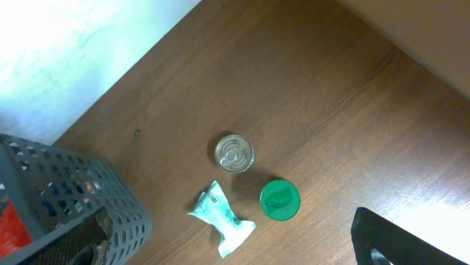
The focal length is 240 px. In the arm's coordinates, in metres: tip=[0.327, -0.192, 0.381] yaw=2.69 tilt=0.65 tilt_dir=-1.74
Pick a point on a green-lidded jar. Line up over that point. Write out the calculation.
Green-lidded jar: at (280, 198)
Spot straight below the gripper: (272, 188)
Offset right in the picture ~ 0.011 m
Offset up in the picture ~ -0.016 m
Picture right, in the arm's axes = (cos(yaw), sin(yaw)) = (cos(2.69), sin(2.69)) = (-0.900, 0.436)
Picture up, in the arm's axes = (-sin(yaw), cos(yaw)) = (-0.436, -0.900)
Move = offset right * picture right + offset up * picture up = 0.011 * (-0.900, 0.436) + (-0.016) * (-0.436, -0.900) = (-0.003, 0.019) m
New position = tip + move = (0.327, -0.192) + (-0.003, 0.019) = (0.324, -0.173) m
Distance to move = sqrt((-0.003)**2 + 0.019**2) = 0.019 m
Already lined up (within 0.02 m)? 0.019 < 0.02, so yes
